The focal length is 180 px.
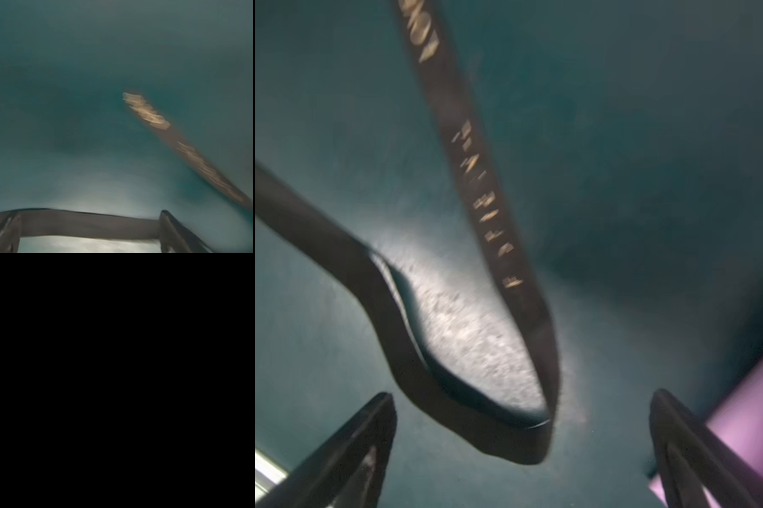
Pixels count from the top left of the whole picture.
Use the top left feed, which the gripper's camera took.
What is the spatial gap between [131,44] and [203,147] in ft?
0.527

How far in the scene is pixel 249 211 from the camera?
273 millimetres

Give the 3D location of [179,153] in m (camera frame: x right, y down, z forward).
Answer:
(0.064, 0.031, 0.250)

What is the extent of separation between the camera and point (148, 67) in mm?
251

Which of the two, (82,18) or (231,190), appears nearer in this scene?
(82,18)

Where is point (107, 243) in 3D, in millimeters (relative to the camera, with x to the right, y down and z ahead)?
(-24, 124, 206)

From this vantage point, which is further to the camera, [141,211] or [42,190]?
[141,211]

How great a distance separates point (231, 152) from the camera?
276 millimetres

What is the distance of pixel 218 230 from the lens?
0.837 ft

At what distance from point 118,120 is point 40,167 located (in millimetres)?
108

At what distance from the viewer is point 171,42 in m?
0.267

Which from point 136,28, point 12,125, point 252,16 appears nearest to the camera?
point 12,125

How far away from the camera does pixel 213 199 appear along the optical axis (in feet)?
0.847

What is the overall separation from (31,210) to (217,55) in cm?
31.4

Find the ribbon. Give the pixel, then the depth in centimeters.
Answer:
(85, 224), 20.0 centimeters

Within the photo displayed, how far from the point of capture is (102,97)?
224mm

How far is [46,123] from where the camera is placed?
0.198m

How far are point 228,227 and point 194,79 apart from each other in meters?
0.183
